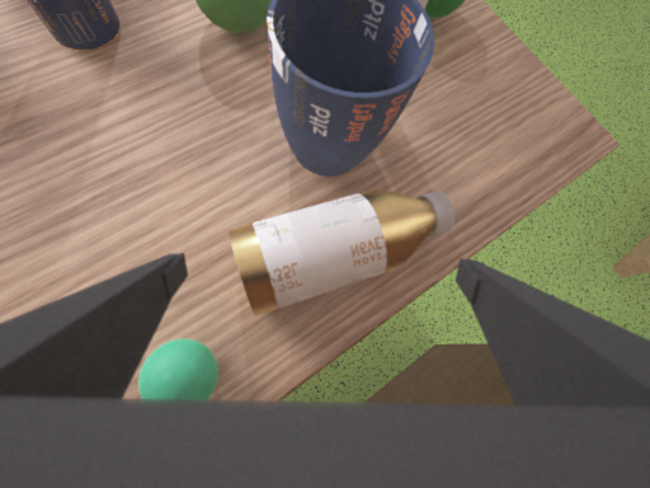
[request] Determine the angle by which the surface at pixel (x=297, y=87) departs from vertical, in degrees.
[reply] 0°
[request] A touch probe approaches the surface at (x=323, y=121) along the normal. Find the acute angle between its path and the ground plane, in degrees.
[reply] 2°
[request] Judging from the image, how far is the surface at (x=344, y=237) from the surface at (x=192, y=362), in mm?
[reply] 110 millimeters
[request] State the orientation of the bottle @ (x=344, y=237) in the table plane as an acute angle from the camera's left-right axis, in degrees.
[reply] 19°
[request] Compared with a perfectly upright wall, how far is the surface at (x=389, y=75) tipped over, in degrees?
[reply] 6°
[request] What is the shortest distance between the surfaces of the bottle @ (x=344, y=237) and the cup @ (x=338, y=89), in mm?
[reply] 23 millimeters
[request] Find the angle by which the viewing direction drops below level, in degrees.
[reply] 72°
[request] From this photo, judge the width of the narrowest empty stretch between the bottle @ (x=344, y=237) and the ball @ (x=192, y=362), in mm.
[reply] 33 millimeters
